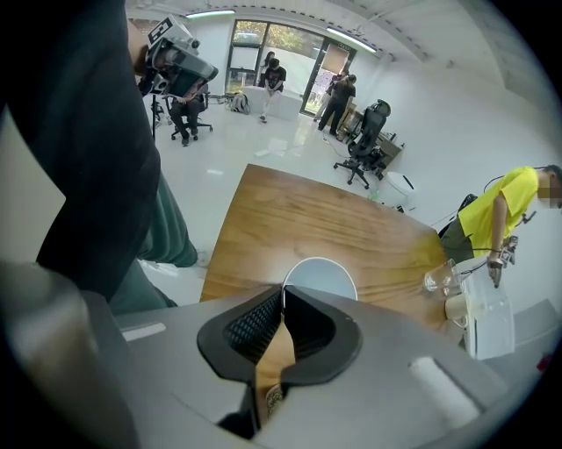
Which of pixel 269,134 and pixel 281,267 is at the greater distance from the camera? Answer in a sentence.
The more distant is pixel 269,134.

From this vantage point, how far off is the white cup at pixel 320,277, in inches? Roughly is fine. Tell me briefly.
Estimated at 5in.

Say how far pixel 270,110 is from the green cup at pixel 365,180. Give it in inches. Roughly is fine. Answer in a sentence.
I can't spot any green cup.

